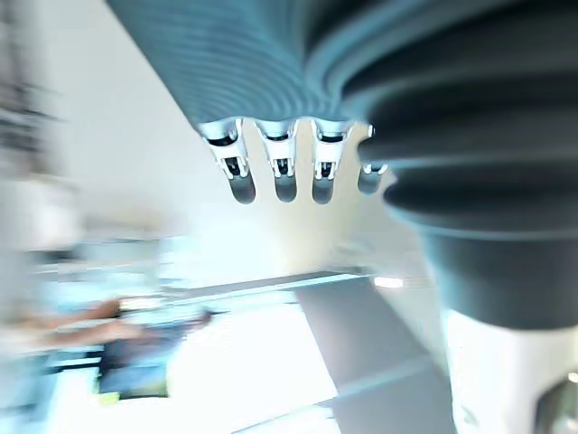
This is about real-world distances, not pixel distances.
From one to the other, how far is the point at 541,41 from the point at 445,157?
0.080 ft

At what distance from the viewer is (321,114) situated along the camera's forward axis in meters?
0.089

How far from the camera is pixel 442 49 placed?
0.053m

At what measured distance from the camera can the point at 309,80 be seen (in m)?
0.076

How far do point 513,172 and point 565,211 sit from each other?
0.014m

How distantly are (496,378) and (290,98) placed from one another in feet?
0.367

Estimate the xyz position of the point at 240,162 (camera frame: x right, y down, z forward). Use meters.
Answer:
(-0.028, -0.031, 0.135)

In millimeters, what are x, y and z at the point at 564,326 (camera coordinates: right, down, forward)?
(74, 28, 76)

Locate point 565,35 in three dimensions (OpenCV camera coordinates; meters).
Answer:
(0.048, -0.034, 0.048)

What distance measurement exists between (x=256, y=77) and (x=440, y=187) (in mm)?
59

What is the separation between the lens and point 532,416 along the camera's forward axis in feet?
0.292

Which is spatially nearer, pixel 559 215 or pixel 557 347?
pixel 559 215

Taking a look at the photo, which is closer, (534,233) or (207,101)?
(534,233)

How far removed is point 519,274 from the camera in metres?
0.073

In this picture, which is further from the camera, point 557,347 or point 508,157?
point 557,347

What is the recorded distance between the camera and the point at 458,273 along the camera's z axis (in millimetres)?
84

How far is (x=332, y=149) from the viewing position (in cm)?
13.7

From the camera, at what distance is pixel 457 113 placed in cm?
5.9

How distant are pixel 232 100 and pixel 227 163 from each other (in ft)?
0.163

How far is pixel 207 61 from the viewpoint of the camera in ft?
0.242

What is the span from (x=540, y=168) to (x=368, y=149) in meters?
0.038
